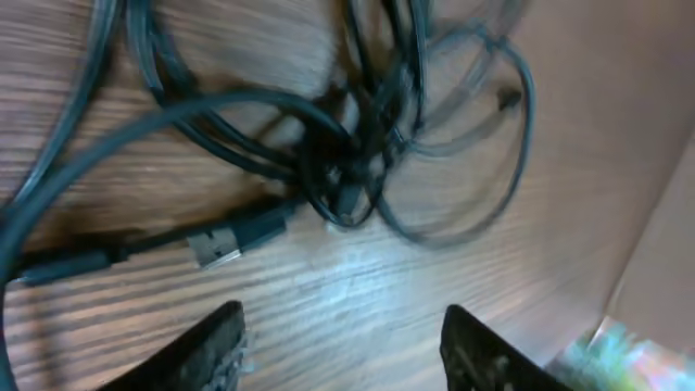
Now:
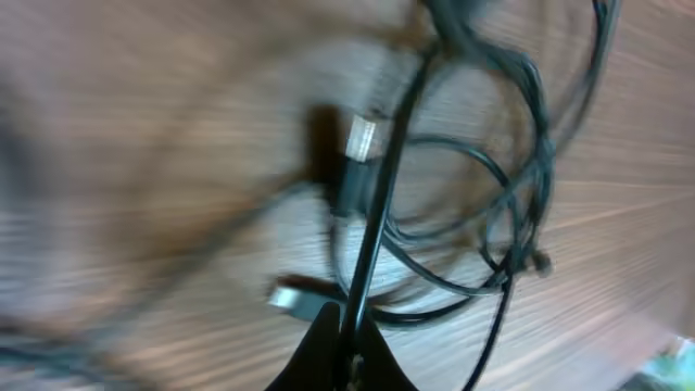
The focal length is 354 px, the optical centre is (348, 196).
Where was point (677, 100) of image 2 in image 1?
[591, 82]
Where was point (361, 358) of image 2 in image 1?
on the gripper
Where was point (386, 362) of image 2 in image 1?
on the gripper
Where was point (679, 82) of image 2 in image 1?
[593, 63]
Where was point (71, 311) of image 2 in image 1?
out of view
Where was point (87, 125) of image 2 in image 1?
out of view
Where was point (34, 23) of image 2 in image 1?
out of view
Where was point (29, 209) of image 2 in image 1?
out of view
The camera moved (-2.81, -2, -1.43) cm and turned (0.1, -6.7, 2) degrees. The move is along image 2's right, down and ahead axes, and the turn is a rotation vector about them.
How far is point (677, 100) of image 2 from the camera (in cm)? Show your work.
Match in image 1: (591, 82)
Lens distortion: small
With the camera's turn undone = (591, 82) rotated by (-0.1, 6.7, -2) degrees = (653, 62)
Parallax in y = 62 - 100 = -38 px
Pixels from centre = 62 - 196 = -134 px
Depth = (focal length * move down - pixels from centre * move ahead) / parallax = (354 * (-2) - (-134) * (-1.43)) / (-38) = (-708 - 191.62) / (-38) = -899.62 / (-38) = 23.7 cm
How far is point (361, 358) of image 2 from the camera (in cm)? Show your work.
Match in image 1: it moves with the camera, so can't triangulate
Estimated depth ~ 6.4 cm
